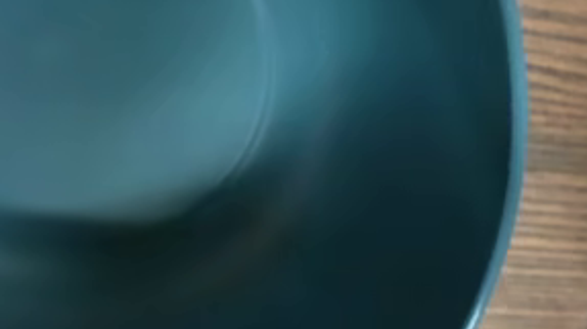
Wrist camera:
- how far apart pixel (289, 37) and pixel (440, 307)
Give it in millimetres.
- 69mm
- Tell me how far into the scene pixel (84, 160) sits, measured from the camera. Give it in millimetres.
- 162mm
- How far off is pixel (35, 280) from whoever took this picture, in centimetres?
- 17.0cm
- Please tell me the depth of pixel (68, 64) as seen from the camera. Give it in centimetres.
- 15.2cm
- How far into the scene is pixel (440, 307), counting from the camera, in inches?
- 4.3in
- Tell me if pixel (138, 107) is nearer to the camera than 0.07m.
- no
